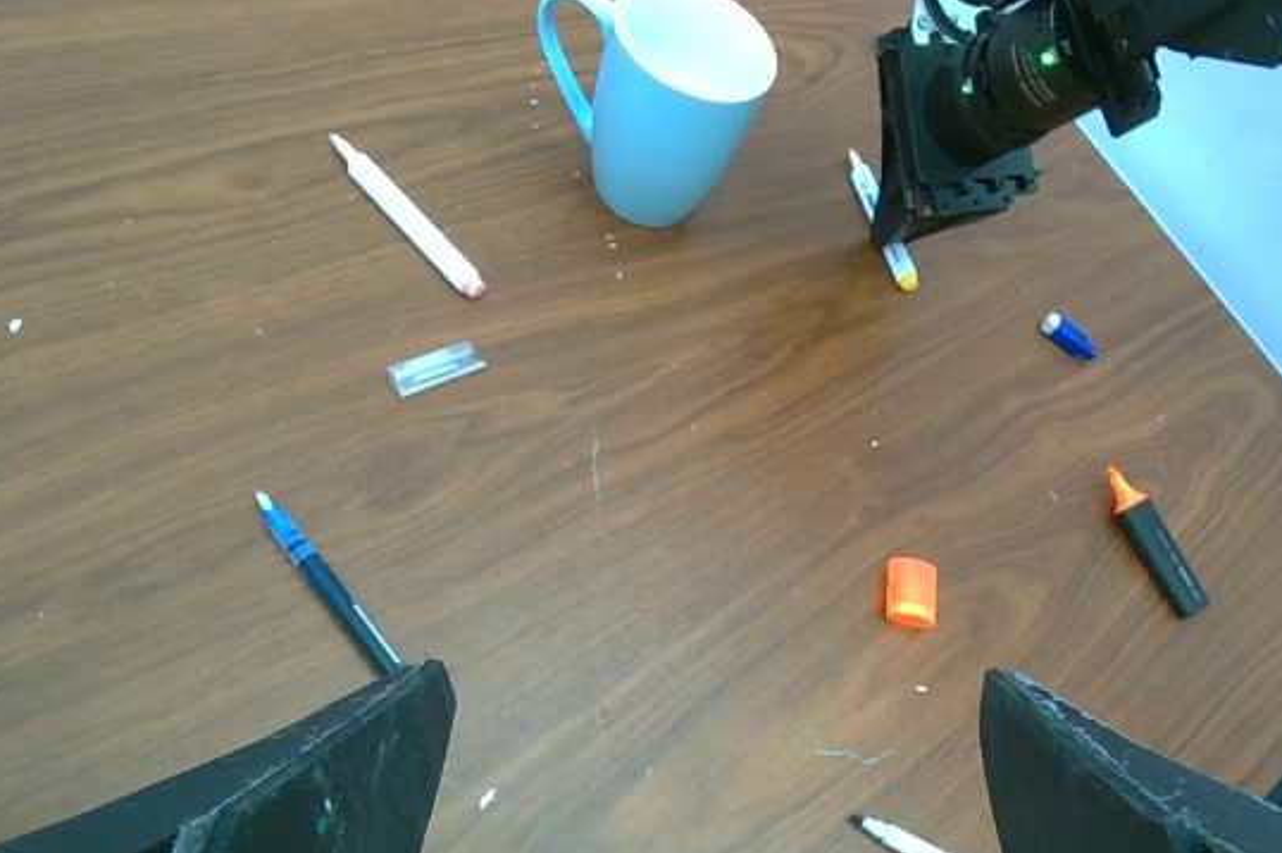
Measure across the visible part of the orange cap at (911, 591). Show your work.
Actual size: about 3.4 cm
Edges: (909, 625), (913, 558)
Apparent size = sqrt((913 - 909)^2 + (625 - 558)^2) = 67 px
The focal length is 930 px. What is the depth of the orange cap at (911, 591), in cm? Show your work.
Distance = focal length * actual size / apparent size = 930 * 3.4 / 67 = 47.2 cm
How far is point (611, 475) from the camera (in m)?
0.447
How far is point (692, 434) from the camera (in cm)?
47.5
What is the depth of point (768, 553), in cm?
46.1
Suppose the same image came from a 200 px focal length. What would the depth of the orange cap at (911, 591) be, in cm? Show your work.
Distance = focal length * actual size / apparent size = 200 * 3.4 / 67 = 10.1 cm
